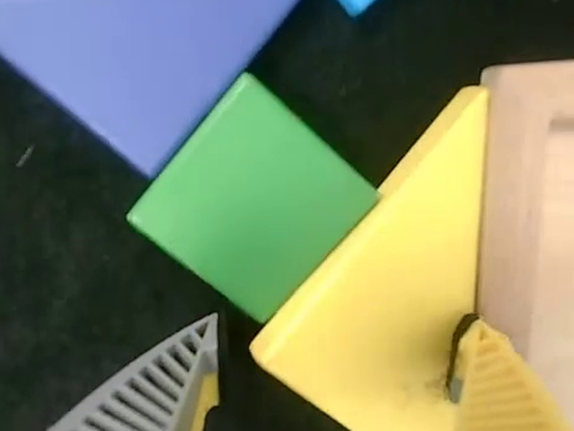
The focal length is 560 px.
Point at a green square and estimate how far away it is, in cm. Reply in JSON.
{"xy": [249, 198], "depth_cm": 10.2}
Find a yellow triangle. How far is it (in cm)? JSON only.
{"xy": [404, 292], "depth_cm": 11.1}
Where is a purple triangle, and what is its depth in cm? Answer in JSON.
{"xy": [146, 50], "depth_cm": 9.7}
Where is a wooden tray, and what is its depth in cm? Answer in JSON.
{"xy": [505, 204], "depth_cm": 10.8}
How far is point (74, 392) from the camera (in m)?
0.125
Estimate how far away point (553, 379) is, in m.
0.124
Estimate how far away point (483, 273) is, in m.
0.112
